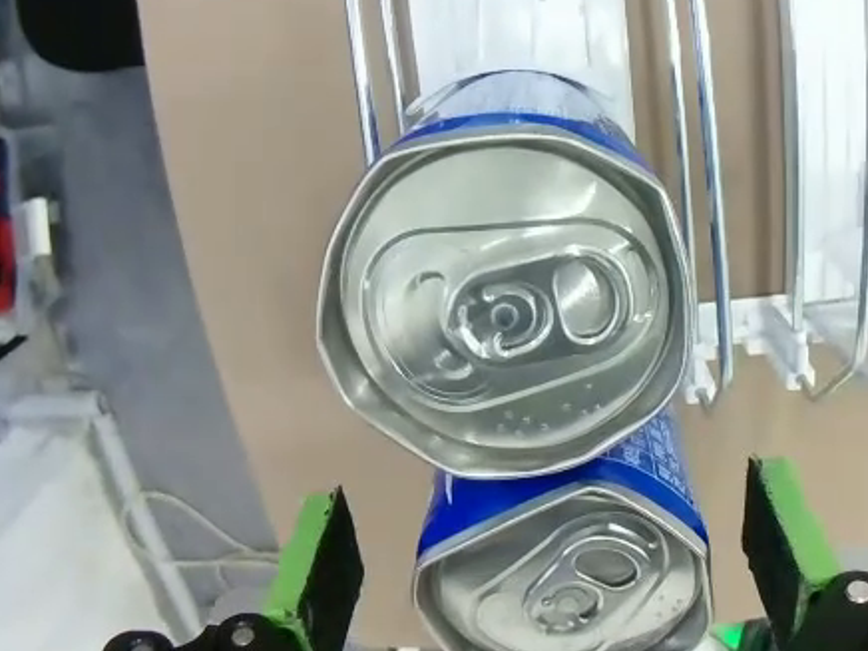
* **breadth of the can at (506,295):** 52mm
